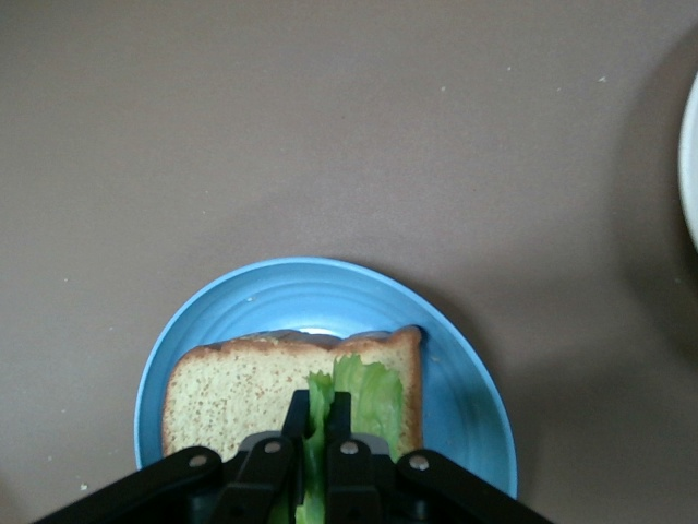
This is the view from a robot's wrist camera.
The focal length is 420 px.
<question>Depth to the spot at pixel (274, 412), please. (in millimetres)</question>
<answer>214 millimetres</answer>
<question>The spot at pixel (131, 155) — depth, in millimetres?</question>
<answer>263 millimetres</answer>
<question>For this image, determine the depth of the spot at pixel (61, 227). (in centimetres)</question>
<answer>28.0 centimetres</answer>
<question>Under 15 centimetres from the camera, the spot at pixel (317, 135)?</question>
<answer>no</answer>
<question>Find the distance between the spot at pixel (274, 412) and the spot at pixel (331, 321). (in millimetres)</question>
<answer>54 millimetres</answer>
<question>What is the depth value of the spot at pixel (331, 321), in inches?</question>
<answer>8.7 inches</answer>
